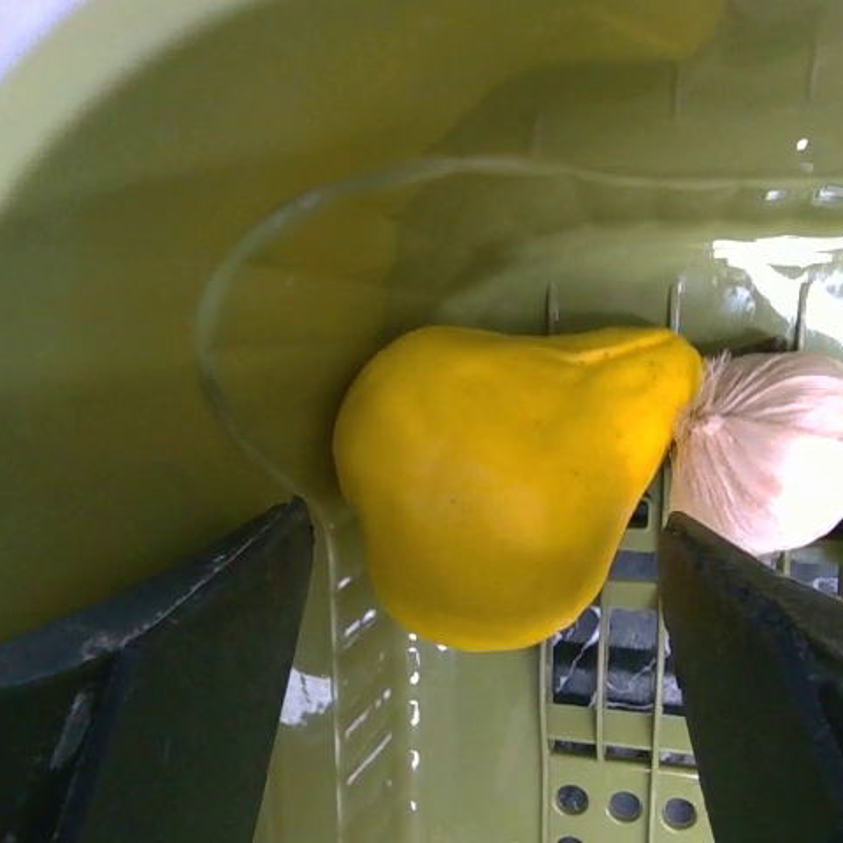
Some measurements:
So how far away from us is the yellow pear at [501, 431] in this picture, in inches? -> 5.9 inches
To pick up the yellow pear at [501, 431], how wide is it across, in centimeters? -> 6.5 centimeters
